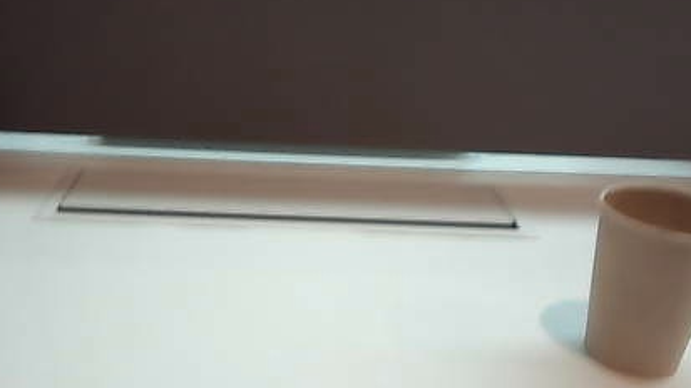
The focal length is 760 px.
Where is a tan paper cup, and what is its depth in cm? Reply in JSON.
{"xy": [668, 243], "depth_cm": 38.8}
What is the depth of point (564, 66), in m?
0.68
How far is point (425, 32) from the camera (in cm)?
65.7
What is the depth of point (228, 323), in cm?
46.4
